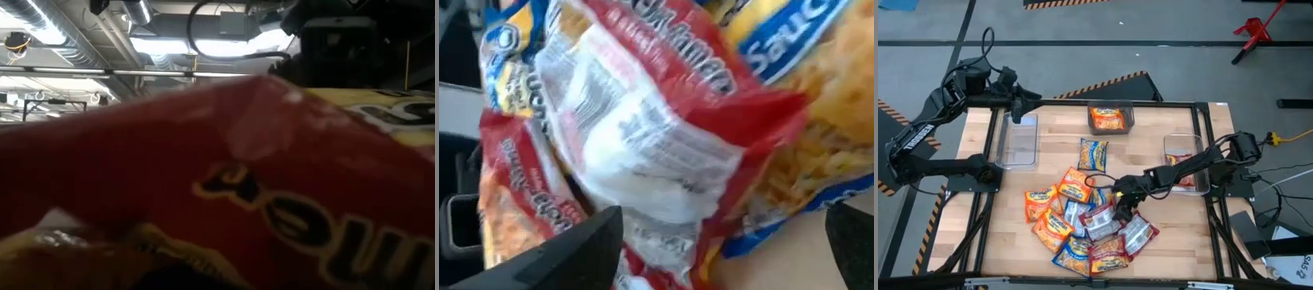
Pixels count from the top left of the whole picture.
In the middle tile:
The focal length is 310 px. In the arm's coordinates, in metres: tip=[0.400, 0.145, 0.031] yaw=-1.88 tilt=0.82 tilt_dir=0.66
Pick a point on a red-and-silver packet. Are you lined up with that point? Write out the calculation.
Red-and-silver packet: at (648, 137)
Where the gripper would land if it went straight down: (731, 218)
Offset right in the image ~ -0.004 m
Offset up in the image ~ 0.025 m
Image right, in the arm's axes = (cos(yaw), sin(yaw)) = (cos(-1.88), sin(-1.88)) = (-0.304, -0.953)
Image up, in the arm's axes = (-sin(yaw), cos(yaw)) = (0.953, -0.304)
Move = offset right * image right + offset up * image up = -0.004 * (-0.304, -0.953) + 0.025 * (0.953, -0.304) = (0.025, -0.004) m
Target = tip + move = (0.400, 0.145) + (0.025, -0.004) = (0.425, 0.141) m
Length of the move = sqrt(0.025**2 + (-0.004)**2) = 0.025 m
Lined up (within 0.02 m)? 0.025 >= 0.02, so no
